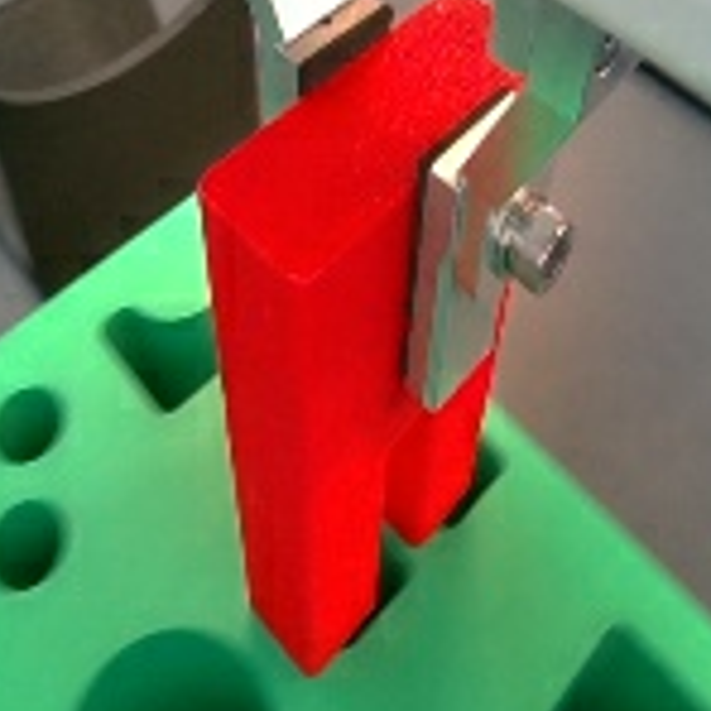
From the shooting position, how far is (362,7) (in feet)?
0.451

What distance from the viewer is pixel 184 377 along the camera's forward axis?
0.837 feet

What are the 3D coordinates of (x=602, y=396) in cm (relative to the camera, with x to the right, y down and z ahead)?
(9.5, 1.2, 29.2)

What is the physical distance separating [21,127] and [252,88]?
0.364ft

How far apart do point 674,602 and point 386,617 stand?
0.075 meters

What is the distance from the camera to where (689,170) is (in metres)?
0.361

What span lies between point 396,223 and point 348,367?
0.065 feet

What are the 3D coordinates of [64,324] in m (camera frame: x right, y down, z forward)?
(-0.092, -0.007, 0.237)

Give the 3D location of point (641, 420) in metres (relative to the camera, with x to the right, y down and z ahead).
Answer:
(0.108, 0.019, 0.286)

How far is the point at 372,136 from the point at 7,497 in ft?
0.457

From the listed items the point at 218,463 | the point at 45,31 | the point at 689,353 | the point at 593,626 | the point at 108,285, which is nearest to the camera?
the point at 593,626

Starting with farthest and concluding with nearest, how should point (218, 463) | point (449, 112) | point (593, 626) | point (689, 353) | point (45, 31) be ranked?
point (45, 31) → point (689, 353) → point (218, 463) → point (593, 626) → point (449, 112)

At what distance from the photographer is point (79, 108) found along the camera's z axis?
0.937 ft

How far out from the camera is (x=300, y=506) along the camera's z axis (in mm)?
137

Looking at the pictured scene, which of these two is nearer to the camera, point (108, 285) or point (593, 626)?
point (593, 626)

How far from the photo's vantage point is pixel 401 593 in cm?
19.3

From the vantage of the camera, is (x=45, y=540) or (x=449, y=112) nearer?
(x=449, y=112)

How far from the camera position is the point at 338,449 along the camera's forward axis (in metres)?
0.135

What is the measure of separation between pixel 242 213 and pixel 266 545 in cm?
6.3

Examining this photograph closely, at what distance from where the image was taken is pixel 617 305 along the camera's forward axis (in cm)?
31.6

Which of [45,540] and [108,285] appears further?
[108,285]

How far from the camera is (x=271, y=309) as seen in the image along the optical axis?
11.4 cm

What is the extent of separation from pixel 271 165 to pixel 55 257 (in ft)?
0.703
